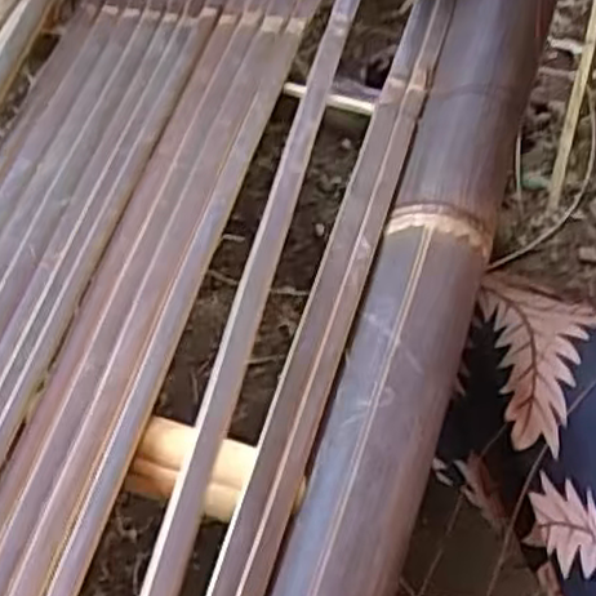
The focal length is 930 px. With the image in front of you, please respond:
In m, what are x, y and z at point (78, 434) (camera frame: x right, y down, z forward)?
(-0.124, 0.077, 0.514)

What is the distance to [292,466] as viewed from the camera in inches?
19.97

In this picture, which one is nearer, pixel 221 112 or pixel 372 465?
pixel 372 465

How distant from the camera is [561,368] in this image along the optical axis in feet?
1.916

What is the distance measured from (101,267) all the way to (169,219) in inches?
2.04

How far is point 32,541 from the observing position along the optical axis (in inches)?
19.04

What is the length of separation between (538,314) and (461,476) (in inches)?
4.81

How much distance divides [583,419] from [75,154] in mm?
354

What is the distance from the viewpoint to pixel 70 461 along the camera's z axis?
0.506 m

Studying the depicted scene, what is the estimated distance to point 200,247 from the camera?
1.822 ft

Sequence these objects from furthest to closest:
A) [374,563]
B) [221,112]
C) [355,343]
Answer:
[221,112]
[355,343]
[374,563]

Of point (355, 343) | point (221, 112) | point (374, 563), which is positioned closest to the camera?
point (374, 563)

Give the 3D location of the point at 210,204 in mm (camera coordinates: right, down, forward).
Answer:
(-54, -56, 573)

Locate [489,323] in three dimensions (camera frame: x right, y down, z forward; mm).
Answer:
(124, 18, 611)

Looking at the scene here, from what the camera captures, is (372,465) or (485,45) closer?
(372,465)

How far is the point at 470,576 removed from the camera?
0.775m

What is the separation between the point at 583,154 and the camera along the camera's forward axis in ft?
3.165

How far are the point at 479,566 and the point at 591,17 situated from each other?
1.867ft

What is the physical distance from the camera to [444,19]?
646mm

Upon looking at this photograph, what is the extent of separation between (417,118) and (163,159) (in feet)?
0.537

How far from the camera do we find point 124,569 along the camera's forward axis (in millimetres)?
807

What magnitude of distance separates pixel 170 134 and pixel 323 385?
193mm
